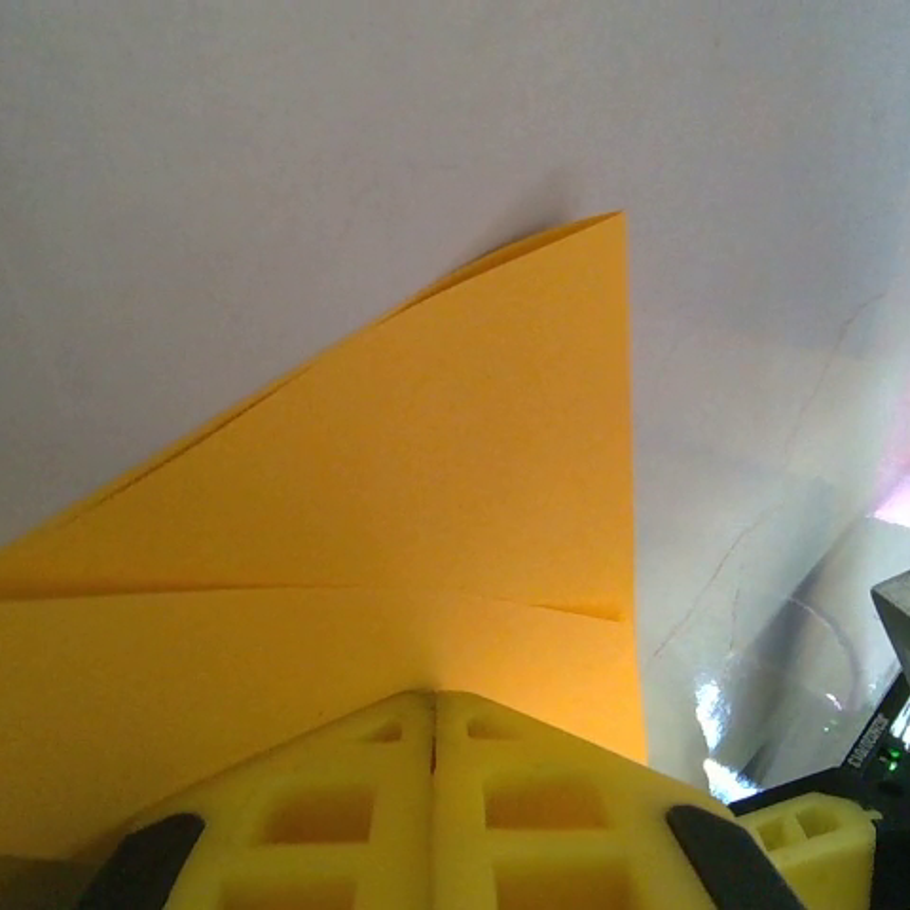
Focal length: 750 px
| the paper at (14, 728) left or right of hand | left |
